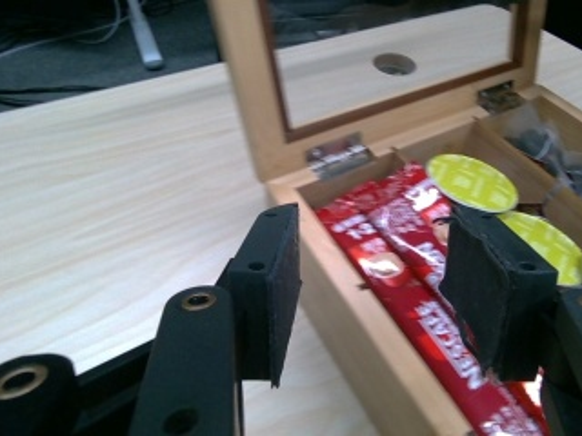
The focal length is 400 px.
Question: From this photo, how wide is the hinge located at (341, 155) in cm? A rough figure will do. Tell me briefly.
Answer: About 2 centimeters across.

